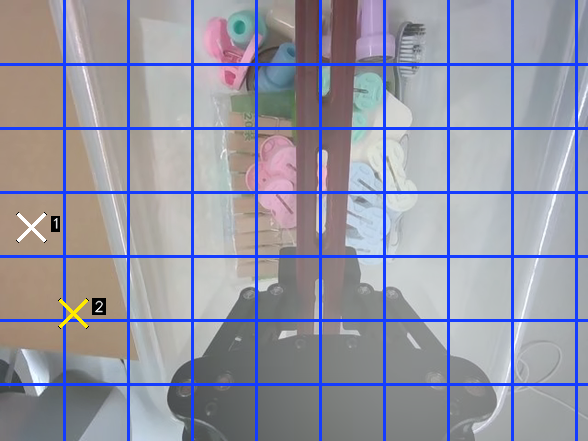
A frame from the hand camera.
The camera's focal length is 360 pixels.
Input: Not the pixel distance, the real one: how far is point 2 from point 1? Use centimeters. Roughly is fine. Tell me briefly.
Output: Straight line: 12 cm.
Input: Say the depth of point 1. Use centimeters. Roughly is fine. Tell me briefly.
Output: Its depth is about 40 cm.
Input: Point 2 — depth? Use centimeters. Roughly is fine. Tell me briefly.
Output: About 45 cm from the camera.
